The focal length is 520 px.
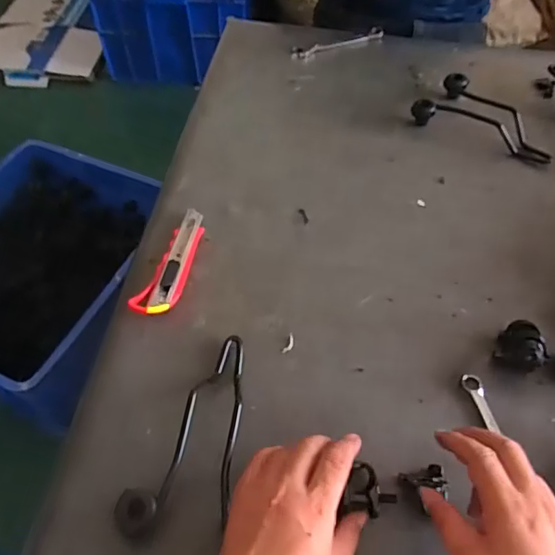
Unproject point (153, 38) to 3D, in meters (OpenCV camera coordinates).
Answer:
(-0.431, -0.833, 1.808)

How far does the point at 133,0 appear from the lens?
5.654 ft

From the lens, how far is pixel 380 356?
53.6 centimetres

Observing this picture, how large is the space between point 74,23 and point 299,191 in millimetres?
1836

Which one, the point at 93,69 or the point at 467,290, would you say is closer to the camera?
the point at 467,290

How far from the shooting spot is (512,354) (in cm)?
51.1

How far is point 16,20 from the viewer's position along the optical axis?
2.048 metres

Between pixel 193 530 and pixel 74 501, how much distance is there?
106mm

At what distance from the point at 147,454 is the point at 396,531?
231 millimetres

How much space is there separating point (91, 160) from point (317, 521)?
4.008 ft

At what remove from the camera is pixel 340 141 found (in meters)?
0.719

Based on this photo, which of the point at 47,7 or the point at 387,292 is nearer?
the point at 387,292

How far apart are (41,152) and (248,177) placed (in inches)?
35.08

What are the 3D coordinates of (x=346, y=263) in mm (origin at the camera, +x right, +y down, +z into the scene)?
(80, -16, 603)

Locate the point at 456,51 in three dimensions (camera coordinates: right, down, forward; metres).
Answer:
(0.301, -0.379, 0.869)

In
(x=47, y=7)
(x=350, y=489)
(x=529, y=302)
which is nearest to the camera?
(x=350, y=489)

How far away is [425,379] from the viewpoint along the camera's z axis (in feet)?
1.712

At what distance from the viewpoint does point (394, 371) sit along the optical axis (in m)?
0.526

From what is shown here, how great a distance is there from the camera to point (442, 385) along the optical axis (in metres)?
0.518

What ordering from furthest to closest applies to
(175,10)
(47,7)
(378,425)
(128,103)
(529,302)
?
(47,7)
(128,103)
(175,10)
(529,302)
(378,425)

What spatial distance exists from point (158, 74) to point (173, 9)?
24.2cm

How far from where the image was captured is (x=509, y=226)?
0.641 metres

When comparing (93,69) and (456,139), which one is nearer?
(456,139)
